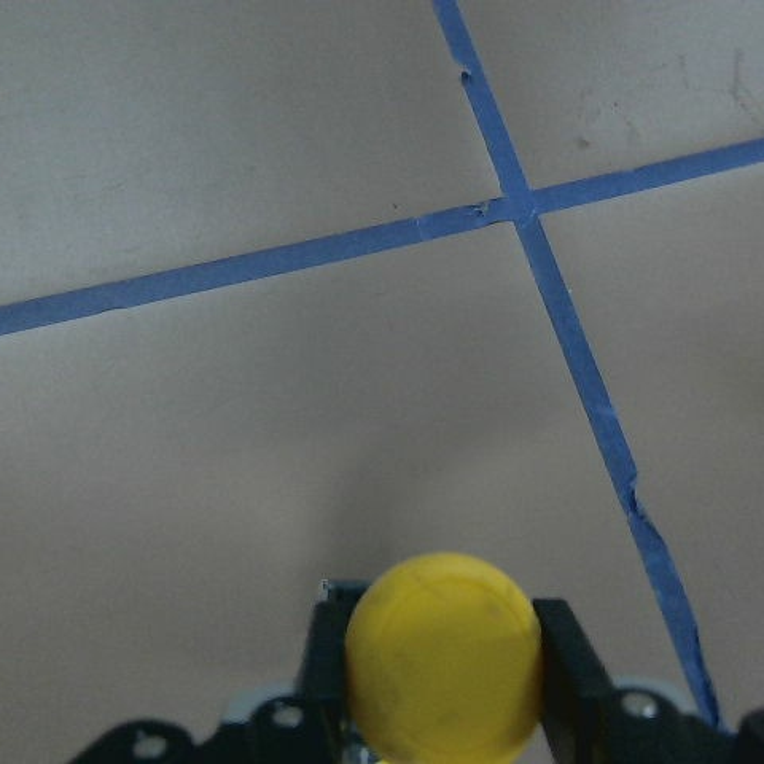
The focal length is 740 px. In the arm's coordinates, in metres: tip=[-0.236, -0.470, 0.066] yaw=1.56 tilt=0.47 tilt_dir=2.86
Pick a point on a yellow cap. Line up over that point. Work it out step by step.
Yellow cap: pixel (443, 632)
Going straight down, the gripper lands at: (439, 648)
Offset right in the picture ≈ -0.004 m
Offset up in the picture ≈ 0.003 m
Picture right, in the arm's axes = (cos(yaw), sin(yaw)) = (cos(1.56), sin(1.56)) = (0.011, 1.000)
Picture up, in the arm's axes = (-sin(yaw), cos(yaw)) = (-1.000, 0.011)
Move = offset right × picture right + offset up × picture up = -0.004 × (0.011, 1.000) + 0.003 × (-1.000, 0.011) = (-0.003, -0.004) m
Goal = tip + move = (-0.236, -0.470) + (-0.003, -0.004) = (-0.239, -0.474) m
Length of the move = √((-0.003)² + (-0.004)²) = 0.005 m
Lined up already (within 0.02 m)? 0.005 < 0.02, so yes
